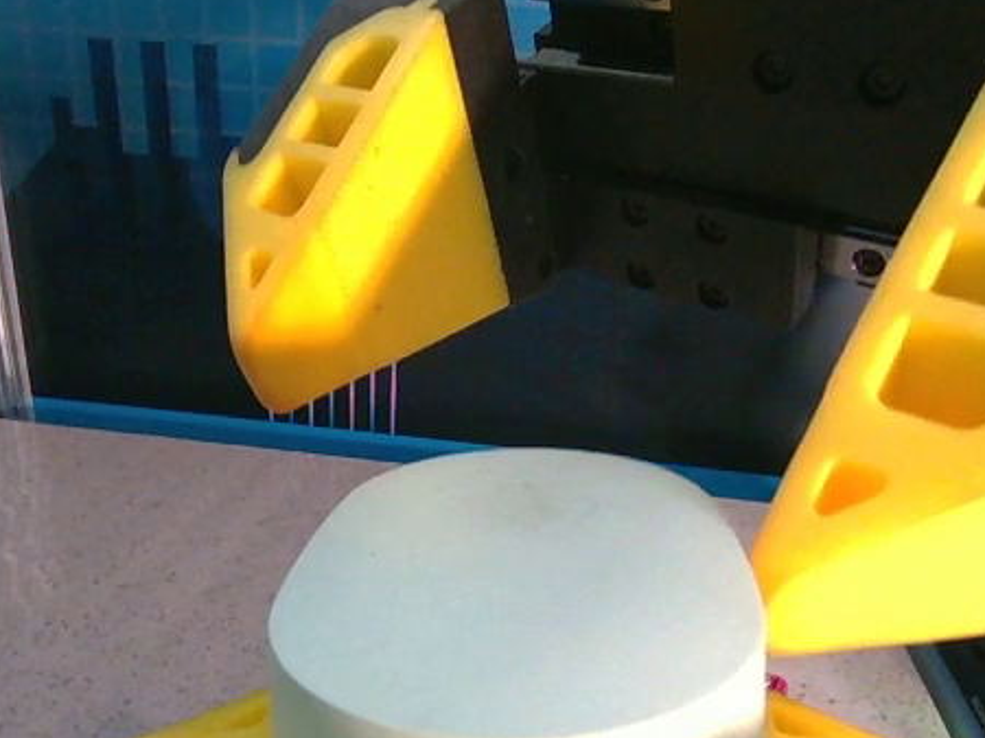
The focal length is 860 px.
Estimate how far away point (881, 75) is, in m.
0.117
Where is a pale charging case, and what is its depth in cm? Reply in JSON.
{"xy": [519, 633], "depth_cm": 6.1}
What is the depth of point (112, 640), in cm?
43.8
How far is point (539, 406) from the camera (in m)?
0.717
